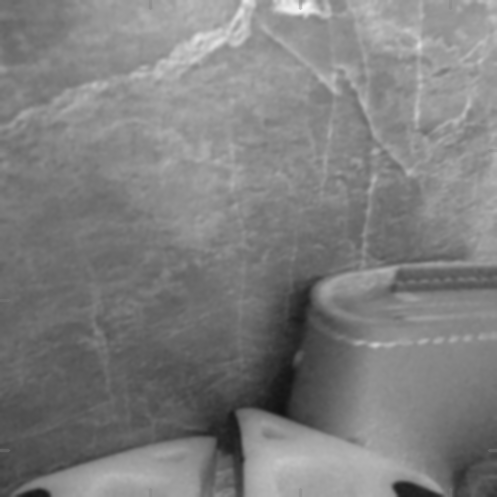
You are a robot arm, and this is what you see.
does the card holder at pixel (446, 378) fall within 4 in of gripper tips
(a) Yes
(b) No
(a) Yes

